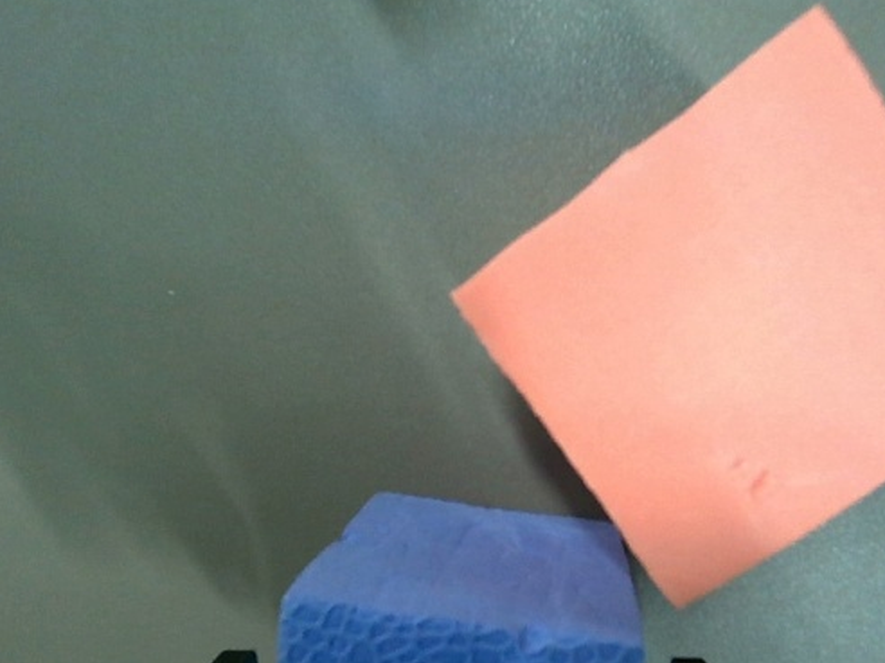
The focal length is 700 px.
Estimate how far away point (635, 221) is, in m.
0.10
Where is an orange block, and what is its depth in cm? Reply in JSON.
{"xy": [761, 318], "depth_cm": 9.6}
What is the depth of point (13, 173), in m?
0.16
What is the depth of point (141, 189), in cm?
16.0
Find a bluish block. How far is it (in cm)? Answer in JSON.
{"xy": [461, 651], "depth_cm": 11.0}
